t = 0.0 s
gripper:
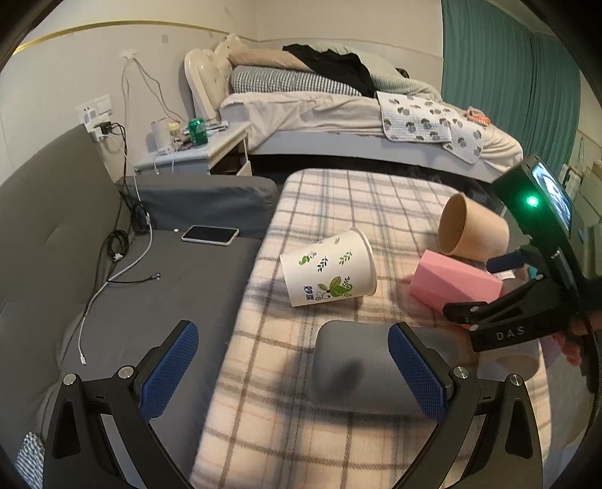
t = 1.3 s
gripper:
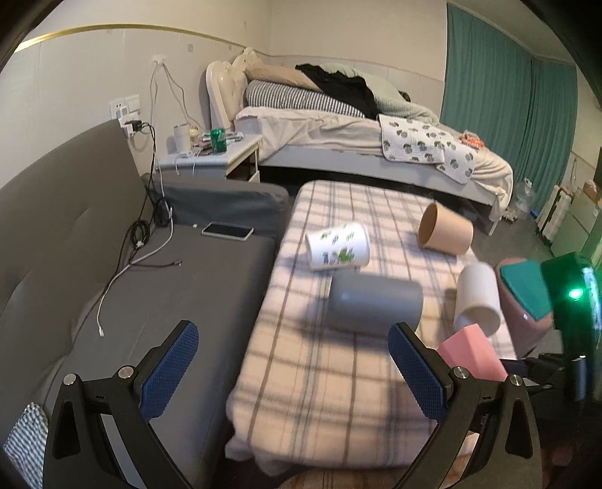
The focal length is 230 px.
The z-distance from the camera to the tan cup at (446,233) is 33.7 centimetres.
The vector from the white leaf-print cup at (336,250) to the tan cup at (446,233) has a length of 21.1 centimetres.
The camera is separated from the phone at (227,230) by 74.2 centimetres.
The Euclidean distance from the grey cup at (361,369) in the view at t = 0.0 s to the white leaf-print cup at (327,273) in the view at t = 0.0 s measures 9.3 centimetres.
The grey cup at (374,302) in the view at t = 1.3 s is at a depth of 22.4 centimetres.
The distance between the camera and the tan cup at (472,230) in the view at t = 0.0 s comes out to 22.0 centimetres.
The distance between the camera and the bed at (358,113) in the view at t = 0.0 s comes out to 102.2 centimetres.
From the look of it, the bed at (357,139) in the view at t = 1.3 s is 120.4 centimetres from the camera.
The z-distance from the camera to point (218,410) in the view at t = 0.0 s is 16.1 centimetres.
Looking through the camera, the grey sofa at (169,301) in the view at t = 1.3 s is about 53.0 centimetres away.
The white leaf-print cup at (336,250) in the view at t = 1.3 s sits 30.8 centimetres from the camera.
